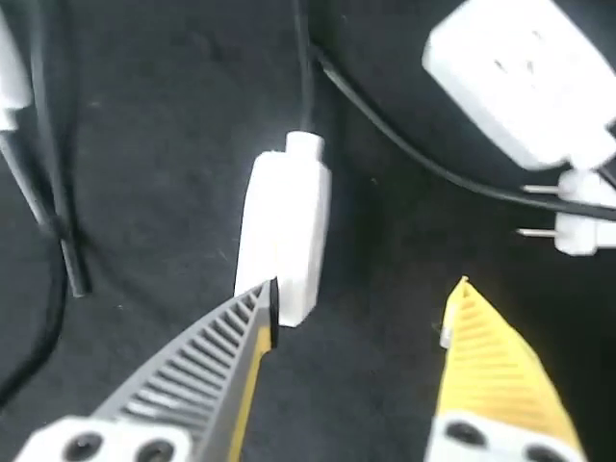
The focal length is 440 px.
the spot at column 280, row 149 distance from lens (millimetres)	151
the socket at column 284, row 221 depth from viewpoint (millimetres)	128
the spot at column 243, row 164 observed depth (millimetres)	154
depth to the spot at column 431, row 426 (millimetres)	145
direct distance the spot at column 537, row 411–the socket at column 284, row 221 (millimetres)	76
more remote of the spot at column 537, row 411 and the spot at column 402, row 122	spot at column 402, row 122
the spot at column 214, row 85 distance from lens (millimetres)	155
the spot at column 525, row 274 depth value (millimetres)	137
